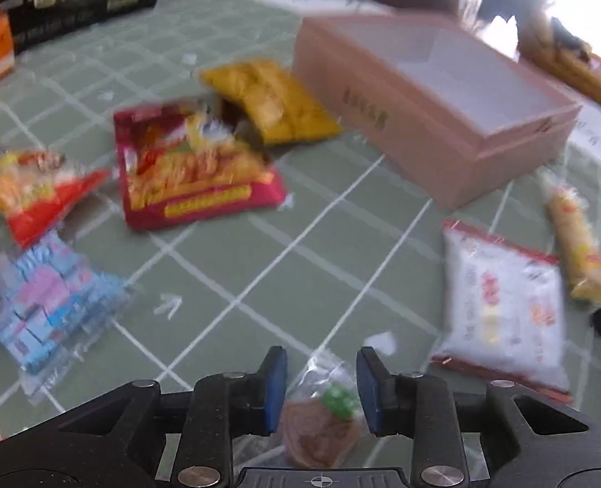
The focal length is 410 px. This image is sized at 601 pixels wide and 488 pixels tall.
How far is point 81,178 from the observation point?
22.7cm

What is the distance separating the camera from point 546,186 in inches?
12.86

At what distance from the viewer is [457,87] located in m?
0.426

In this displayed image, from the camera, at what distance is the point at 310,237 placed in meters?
0.245

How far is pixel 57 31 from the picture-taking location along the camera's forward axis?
39.3cm

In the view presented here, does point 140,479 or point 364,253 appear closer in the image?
point 140,479

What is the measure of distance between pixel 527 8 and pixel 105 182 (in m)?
2.149

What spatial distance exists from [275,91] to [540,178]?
24.9 centimetres

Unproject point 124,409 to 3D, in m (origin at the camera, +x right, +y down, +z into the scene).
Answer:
(-0.039, 0.036, 0.079)

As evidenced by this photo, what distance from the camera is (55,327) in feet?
0.545

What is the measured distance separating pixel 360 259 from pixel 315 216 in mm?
41

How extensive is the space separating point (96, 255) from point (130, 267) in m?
0.024

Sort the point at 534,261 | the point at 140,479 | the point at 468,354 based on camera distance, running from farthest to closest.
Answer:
the point at 534,261
the point at 468,354
the point at 140,479

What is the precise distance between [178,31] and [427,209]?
0.354 m

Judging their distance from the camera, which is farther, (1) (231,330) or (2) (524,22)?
(2) (524,22)

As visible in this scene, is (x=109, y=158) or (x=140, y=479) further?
(x=109, y=158)

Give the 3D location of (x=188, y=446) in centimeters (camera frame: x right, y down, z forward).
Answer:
(-2.1, 3.7, 6.7)

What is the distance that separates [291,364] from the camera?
7.49 inches

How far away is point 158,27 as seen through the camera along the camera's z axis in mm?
428

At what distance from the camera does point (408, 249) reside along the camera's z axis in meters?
0.249

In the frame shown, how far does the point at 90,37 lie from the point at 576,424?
0.536 meters

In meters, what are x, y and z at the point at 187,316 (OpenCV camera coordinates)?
(-0.056, 0.036, 0.199)

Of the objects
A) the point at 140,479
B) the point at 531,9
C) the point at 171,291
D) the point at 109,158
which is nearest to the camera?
the point at 140,479
